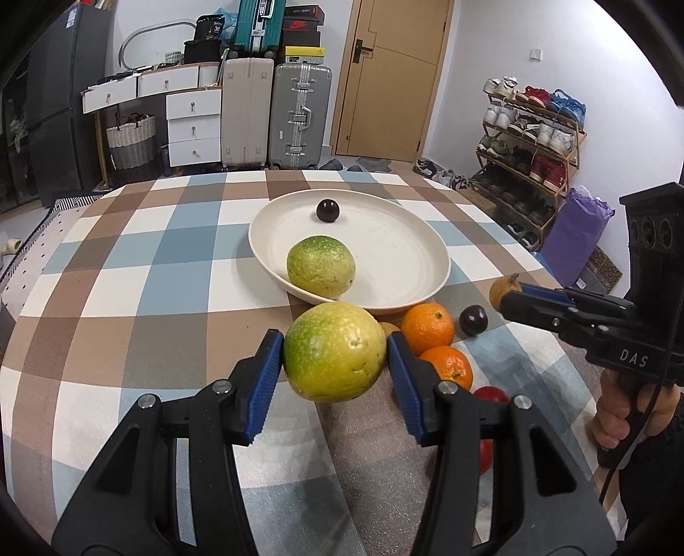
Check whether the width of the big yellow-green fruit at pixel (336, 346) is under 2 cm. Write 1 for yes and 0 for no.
0
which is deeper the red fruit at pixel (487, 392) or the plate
plate
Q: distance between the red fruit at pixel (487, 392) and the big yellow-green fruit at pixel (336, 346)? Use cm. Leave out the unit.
13.7
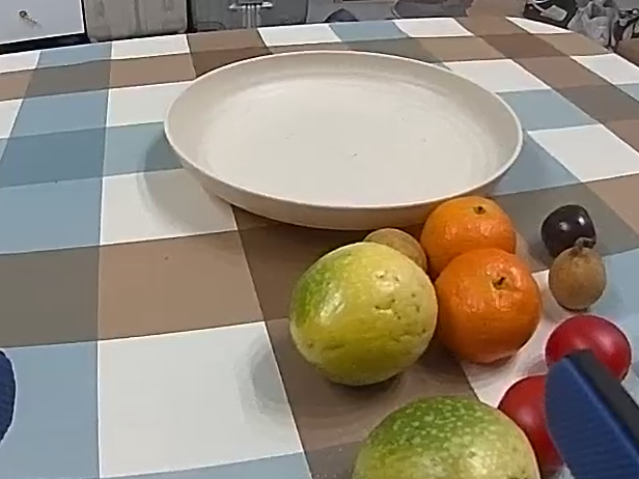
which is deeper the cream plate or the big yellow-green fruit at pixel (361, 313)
cream plate
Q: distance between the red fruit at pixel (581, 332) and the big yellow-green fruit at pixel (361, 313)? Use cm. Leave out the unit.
9.3
